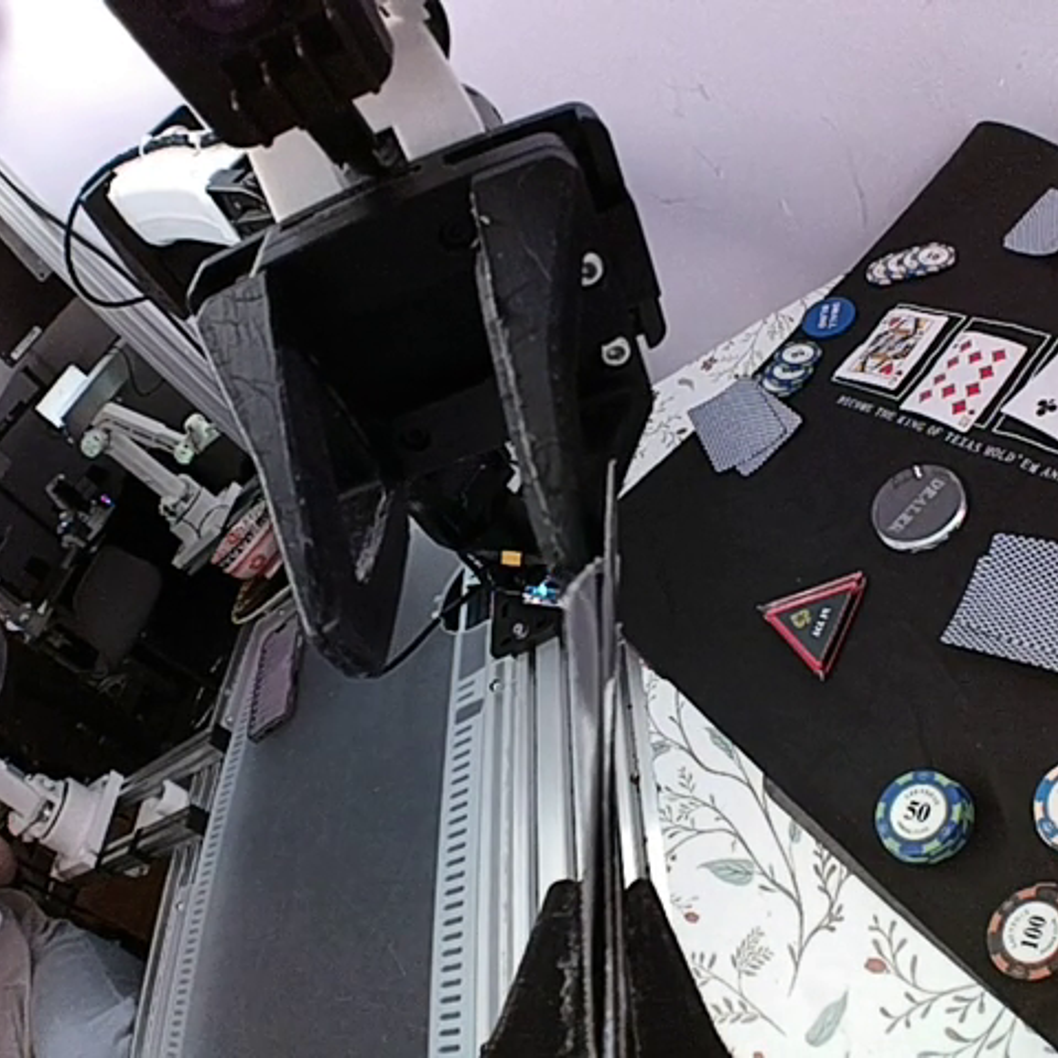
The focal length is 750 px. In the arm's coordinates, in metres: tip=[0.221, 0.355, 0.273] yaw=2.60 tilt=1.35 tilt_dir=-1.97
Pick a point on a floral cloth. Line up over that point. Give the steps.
Floral cloth: pixel (807, 968)
Spot straight below the gripper: (954, 1047)
Error right in the picture ≈ -0.060 m
Error up in the picture ≈ 0.056 m
Picture right, in the arm's axes = (cos(yaw), sin(yaw)) = (cos(2.60), sin(2.60)) = (-0.857, 0.516)
Picture up, in the arm's axes = (-sin(yaw), cos(yaw)) = (-0.516, -0.857)
Move = error right * picture right + error up * picture up = -0.060 * (-0.857, 0.516) + 0.056 * (-0.516, -0.857) = (0.023, -0.079) m
Goal = tip + move = (0.221, 0.355) + (0.023, -0.079) = (0.244, 0.276) m
Distance to move = sqrt(0.023^2 + (-0.079)^2) = 0.082 m
Lined up before the move (within 0.02 m)? 0.082 >= 0.02, so no
